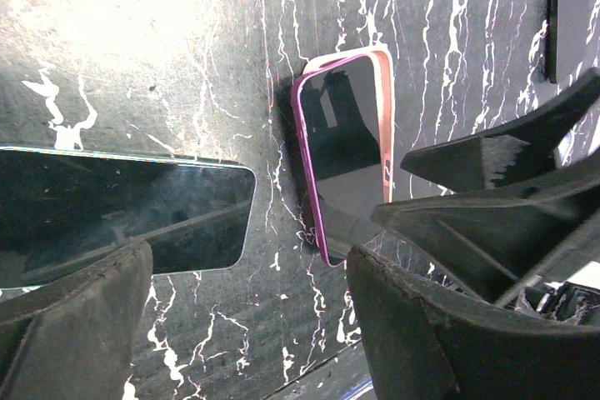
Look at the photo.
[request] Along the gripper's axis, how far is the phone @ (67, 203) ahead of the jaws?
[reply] 3.1 cm
